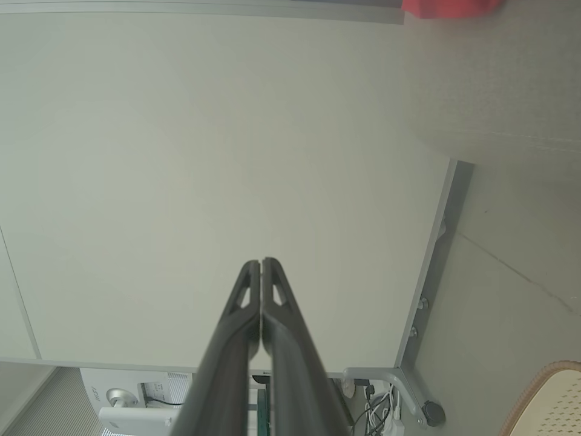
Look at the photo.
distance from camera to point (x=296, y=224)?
About 0.751 meters from the camera.

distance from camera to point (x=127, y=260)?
About 0.729 meters from the camera.

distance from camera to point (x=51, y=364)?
About 0.816 meters from the camera.

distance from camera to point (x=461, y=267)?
About 0.761 meters from the camera.

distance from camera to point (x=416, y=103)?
About 0.343 meters from the camera.

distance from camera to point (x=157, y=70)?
About 0.603 meters from the camera.

